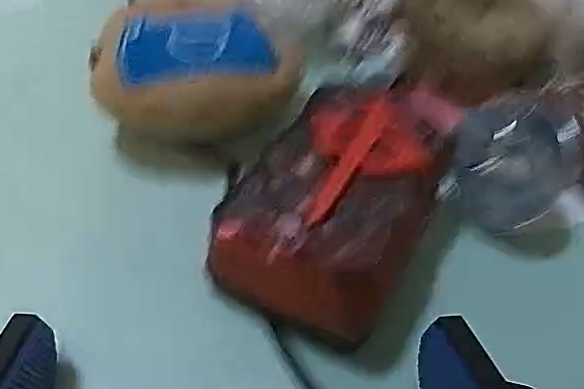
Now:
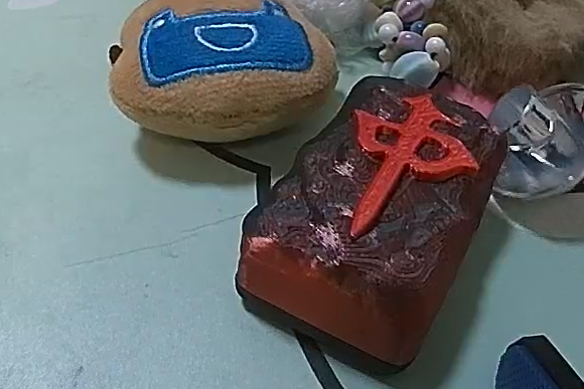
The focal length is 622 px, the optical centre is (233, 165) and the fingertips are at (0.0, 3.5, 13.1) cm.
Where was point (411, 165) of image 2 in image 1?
[363, 164]
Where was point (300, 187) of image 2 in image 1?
[263, 181]
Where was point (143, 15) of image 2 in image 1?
[120, 23]
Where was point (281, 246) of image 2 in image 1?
[245, 235]
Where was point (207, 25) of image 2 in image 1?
[180, 34]
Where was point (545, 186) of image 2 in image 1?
[494, 182]
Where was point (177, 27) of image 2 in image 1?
[152, 36]
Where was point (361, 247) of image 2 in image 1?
[315, 237]
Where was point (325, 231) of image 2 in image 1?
[284, 222]
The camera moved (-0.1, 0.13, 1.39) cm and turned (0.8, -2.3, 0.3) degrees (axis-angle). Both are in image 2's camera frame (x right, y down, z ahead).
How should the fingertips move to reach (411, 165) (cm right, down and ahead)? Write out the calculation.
Same point in image 1: (363, 164)
Lens distortion: too large to triangulate
Depth ≈ 12.5 cm
Right of the camera = (x - centre x) · depth / focal length = (411 - 233) · 12.5 / 622 = 3.6 cm
Down from the camera = (y - centre y) · depth / focal length = (165 - 165) · 12.5 / 622 = 0.0 cm
From the fingertips = (right, down, depth) - fingertips = (3.6, 0.0, 12.5) - (0.0, 3.5, 13.1) = (3.6, -3.5, -0.6) cm
Between the fingers? no
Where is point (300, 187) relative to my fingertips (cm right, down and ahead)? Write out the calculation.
Same point in image 1: (263, 181)
Lens distortion: small
Corrected for the turn = (263, 181) rotated by (-0.8, 2.3, -0.3) degrees = (288, 190)
Parallax in x = 288 - 300 = -12 px
Pixels from centre = 288 - 233 = 55 px
Depth = (focal length · move right - pixels from centre · move ahead) / parallax = (622 · (-0.1) - 55 · 1.39) / (-12) = (-62.2 - 76.45) / (-12) = -138.65 / (-12) = 11.6 cm
Right of the camera = (x - centre x) · depth / focal length = (300 - 233) · 11.6 / 622 = 1.2 cm
Down from the camera = (y - centre y) · depth / focal length = (187 - 165) · 11.6 / 622 = 0.4 cm
From the fingertips = (right, down, depth) - fingertips = (1.2, 0.4, 11.6) - (0.0, 3.5, 13.1) = (1.2, -3.1, -1.5) cm
Between the fingers? no
